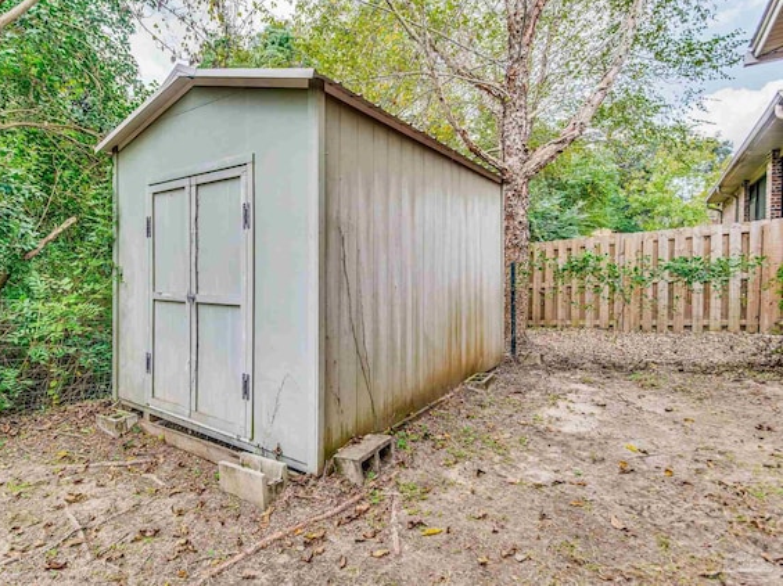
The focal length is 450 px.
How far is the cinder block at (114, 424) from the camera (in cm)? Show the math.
Endpoints: (95, 423), (139, 418)
Actual span ≈ 35.9 cm
Apparent span = √((139 - 95)² + (423 - 418)²) = 44 px
Distance from the camera = focal length · actual span / apparent span = 450 · 35.9 / 44 = 367.2 cm
